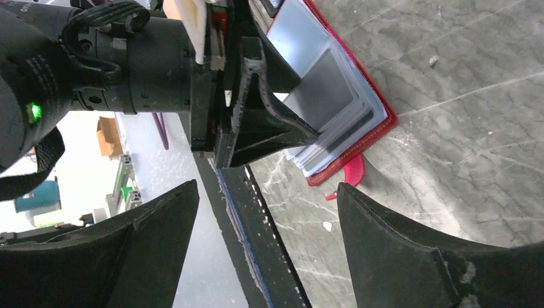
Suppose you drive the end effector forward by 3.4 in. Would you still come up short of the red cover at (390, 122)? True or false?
false
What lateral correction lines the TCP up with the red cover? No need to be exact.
right by 3 in
